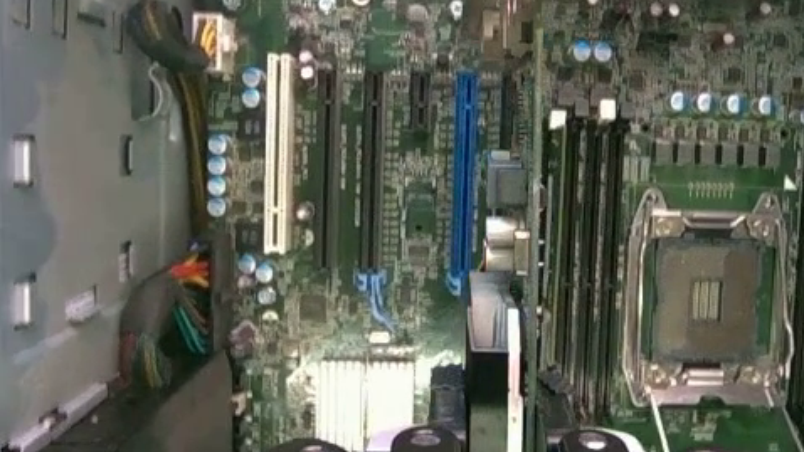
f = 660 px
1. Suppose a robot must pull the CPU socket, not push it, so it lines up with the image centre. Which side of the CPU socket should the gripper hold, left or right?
left
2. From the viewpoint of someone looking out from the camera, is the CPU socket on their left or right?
right
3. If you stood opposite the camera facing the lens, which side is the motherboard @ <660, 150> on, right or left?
left
